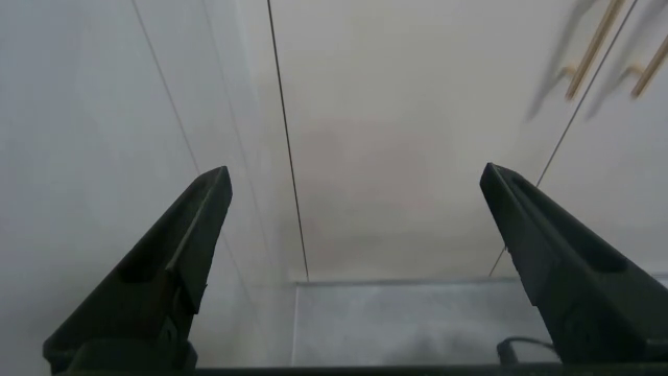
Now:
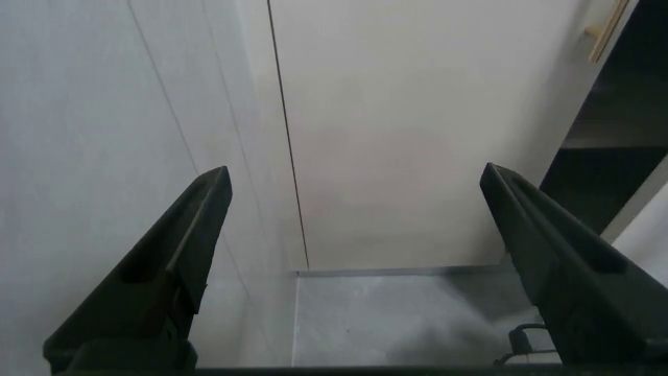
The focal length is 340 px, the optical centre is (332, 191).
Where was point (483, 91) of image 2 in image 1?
[473, 119]
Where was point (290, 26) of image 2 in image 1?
[292, 62]
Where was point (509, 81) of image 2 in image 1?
[498, 111]
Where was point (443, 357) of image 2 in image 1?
[436, 366]
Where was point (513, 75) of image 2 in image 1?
[500, 105]
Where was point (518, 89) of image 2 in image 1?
[506, 117]
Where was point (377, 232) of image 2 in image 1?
[374, 246]
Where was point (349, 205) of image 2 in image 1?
[347, 221]
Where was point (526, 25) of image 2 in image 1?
[512, 62]
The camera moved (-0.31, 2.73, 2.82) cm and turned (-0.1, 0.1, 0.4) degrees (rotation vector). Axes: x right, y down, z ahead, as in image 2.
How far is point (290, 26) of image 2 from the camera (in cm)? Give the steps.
In image 1: (292, 62)
Lens distortion: small
Corrected for the turn = (292, 62) rotated by (0.1, -0.1, -0.4) degrees = (290, 62)
Parallax in y = 62 - 26 = 36 px
Pixels from centre = 62 - 191 = -129 px
Depth = (focal length × move down - pixels from centre × move ahead) / parallax = (340 × 2.73 - (-129) × 2.82) / 36 = (928.2 - (-363.78)) / 36 = 1291.98 / 36 = 35.9 cm
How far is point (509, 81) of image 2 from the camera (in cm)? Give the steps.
In image 1: (498, 111)
Lens distortion: small
Corrected for the turn = (498, 111) rotated by (0.1, -0.1, -0.4) degrees = (497, 109)
Parallax in y = 109 - 81 = 28 px
Pixels from centre = 109 - 191 = -82 px
Depth = (focal length × move down - pixels from centre × move ahead) / parallax = (340 × 2.73 - (-82) × 2.82) / 28 = (928.2 - (-231.24)) / 28 = 1159.44 / 28 = 41.4 cm
